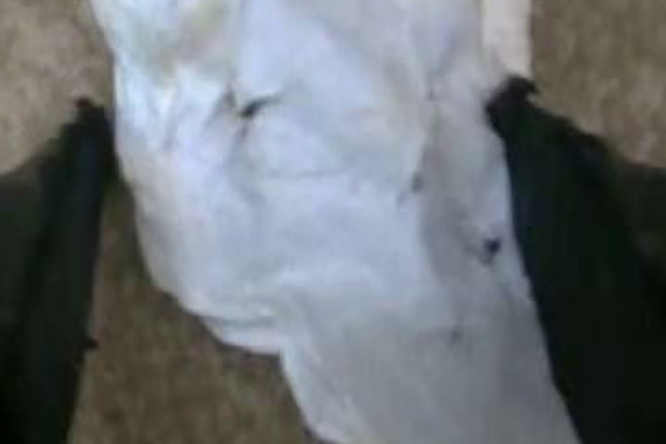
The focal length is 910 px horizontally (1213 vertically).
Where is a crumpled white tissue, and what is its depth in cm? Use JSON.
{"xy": [299, 51], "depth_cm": 11.2}
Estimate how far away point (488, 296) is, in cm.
11.2
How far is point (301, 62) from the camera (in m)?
0.112
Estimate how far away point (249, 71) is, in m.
0.113
